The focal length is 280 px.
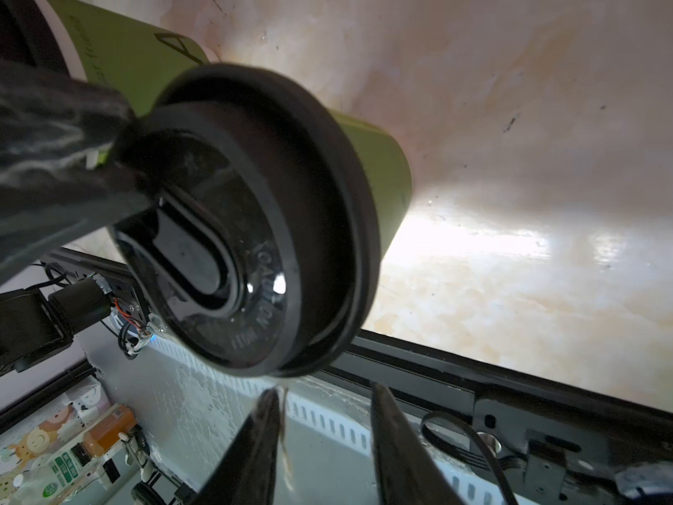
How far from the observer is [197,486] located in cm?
59.7

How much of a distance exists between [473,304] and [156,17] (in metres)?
0.295

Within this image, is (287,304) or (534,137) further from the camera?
(534,137)

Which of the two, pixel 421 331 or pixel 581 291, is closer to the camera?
pixel 581 291

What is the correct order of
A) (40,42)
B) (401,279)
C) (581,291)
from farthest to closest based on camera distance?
(401,279) → (581,291) → (40,42)

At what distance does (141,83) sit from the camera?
138 mm

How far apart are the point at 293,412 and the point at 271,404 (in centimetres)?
25.3

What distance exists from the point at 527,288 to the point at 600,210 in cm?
4.7

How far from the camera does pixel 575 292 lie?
14.8 centimetres

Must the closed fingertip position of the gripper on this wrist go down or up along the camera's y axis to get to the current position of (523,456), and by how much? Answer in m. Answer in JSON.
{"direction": "down", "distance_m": 0.068}

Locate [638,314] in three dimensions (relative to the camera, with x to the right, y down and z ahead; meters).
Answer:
(0.140, 0.027, 0.140)

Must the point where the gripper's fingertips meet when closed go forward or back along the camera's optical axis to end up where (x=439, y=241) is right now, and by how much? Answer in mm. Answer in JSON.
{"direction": "forward", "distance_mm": 72}

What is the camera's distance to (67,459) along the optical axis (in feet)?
1.951

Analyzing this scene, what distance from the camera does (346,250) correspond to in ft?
0.220

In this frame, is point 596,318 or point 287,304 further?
point 596,318

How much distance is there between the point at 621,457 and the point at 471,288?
104 mm

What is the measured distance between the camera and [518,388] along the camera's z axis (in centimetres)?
18.0

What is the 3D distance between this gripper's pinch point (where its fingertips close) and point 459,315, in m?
0.118

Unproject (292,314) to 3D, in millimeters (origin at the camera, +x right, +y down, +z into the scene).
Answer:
(-10, 13, 65)

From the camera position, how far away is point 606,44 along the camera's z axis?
4.33 inches

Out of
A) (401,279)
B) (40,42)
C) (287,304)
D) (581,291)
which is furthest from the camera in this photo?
(401,279)

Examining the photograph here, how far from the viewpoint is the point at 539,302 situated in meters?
0.157

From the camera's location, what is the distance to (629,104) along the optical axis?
0.114 m

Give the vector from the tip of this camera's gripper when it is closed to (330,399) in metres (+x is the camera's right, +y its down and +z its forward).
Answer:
(-0.001, 0.080, 0.171)

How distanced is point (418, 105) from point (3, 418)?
920 millimetres

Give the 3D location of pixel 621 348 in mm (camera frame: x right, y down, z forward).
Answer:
(140, 44, 148)

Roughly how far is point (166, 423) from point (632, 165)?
2.310 feet
